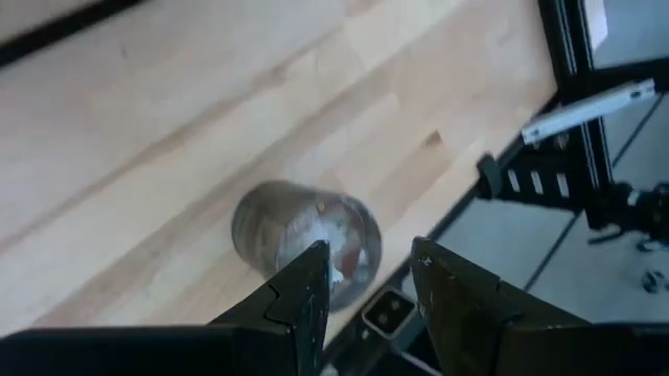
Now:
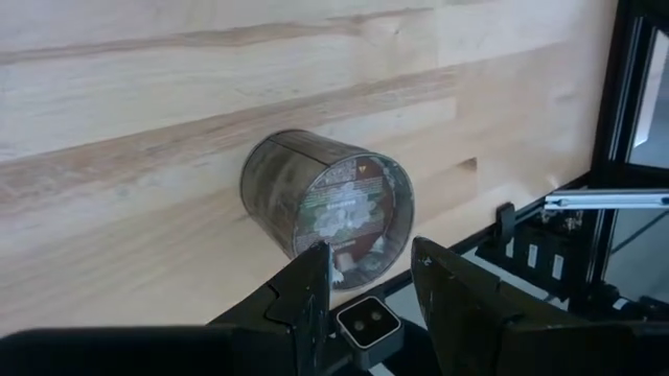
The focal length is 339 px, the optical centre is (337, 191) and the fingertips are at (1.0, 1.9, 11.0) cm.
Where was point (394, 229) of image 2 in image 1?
[369, 242]
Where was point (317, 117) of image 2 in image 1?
[276, 165]
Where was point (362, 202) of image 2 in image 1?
[333, 230]
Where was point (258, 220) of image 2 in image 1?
[258, 272]
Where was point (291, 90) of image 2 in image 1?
[244, 155]
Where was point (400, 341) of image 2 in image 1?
[420, 323]
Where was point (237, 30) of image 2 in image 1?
[180, 129]
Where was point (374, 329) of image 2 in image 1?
[396, 317]
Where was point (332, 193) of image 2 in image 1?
[304, 235]
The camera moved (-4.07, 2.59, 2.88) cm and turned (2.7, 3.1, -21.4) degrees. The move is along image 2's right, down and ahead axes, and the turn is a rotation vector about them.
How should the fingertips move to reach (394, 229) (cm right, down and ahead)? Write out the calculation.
In image 1: (369, 242)
Lens distortion: small
Corrected for the turn = (369, 242) rotated by (-2.7, -3.1, 21.4) degrees = (327, 263)
Disparity in x = 327 − 394 = -67 px
Pixels from centre = 327 − 337 = -10 px
Depth = (focal length × move right − pixels from centre × move ahead) / disparity = (339 × (-4.07) − (-10) × 2.88) / (-67) = (-1379.73 − (-28.8)) / (-67) = -1350.93 / (-67) = 20.2 cm
Right of the camera = (x − centre x) × depth / focal length = (394 − 337) × 20.2 / 339 = 3.4 cm
Down from the camera = (y − centre y) × depth / focal length = (229 − 191) × 20.2 / 339 = 2.3 cm
From the fingertips = (right, down, depth) − fingertips = (3.4, 2.3, 20.2) − (1.0, 1.9, 11.0) = (2.4, 0.4, 9.2) cm
Between the fingers? no
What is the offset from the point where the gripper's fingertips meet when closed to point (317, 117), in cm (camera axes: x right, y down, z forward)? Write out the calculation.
In image 1: (276, 165)
Lens distortion: small
Corrected for the turn = (276, 165) rotated by (-2.7, -3.1, 21.4) degrees = (268, 157)
Disparity in x = 268 − 317 = -49 px
Pixels from centre = 268 − 337 = -69 px
Depth = (focal length × move right − pixels from centre × move ahead) / disparity = (339 × (-4.07) − (-69) × 2.88) / (-49) = (-1379.73 − (-198.72)) / (-49) = -1181.01 / (-49) = 24.1 cm
Right of the camera = (x − centre x) × depth / focal length = (317 − 337) × 24.1 / 339 = -1.4 cm
Down from the camera = (y − centre y) × depth / focal length = (117 − 191) × 24.1 / 339 = -5.3 cm
From the fingertips = (right, down, depth) − fingertips = (-1.4, -5.3, 24.1) − (1.0, 1.9, 11.0) = (-2.4, -7.2, 13.1) cm
Between the fingers? no
